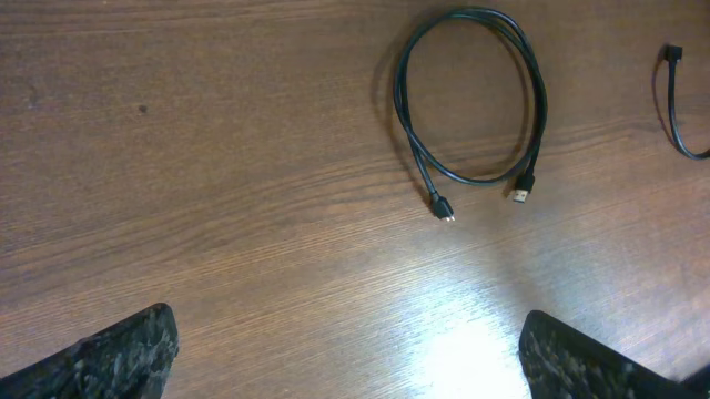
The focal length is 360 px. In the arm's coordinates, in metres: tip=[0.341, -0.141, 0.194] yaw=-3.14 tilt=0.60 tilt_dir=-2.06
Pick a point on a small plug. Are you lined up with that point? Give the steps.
Small plug: pixel (442, 210)
Going straight down, the gripper lands at: (274, 257)
Gap right in the image ≈ 0.150 m
Gap up in the image ≈ 0.042 m
Image right, in the arm's axes = (cos(yaw), sin(yaw)) = (cos(-3.14), sin(-3.14)) = (-1.000, -0.002)
Image up, in the arm's axes = (-sin(yaw), cos(yaw)) = (0.002, -1.000)
Move = gap right × image right + gap up × image up = 0.150 × (-1.000, -0.002) + 0.042 × (0.002, -1.000) = (-0.150, -0.042) m
New position = tip + move = (0.341, -0.141) + (-0.150, -0.042) = (0.191, -0.183) m
Distance to move = √((-0.150)² + (-0.042)²) = 0.156 m
Lined up (within 0.02 m)? 0.156 ≥ 0.02, so no
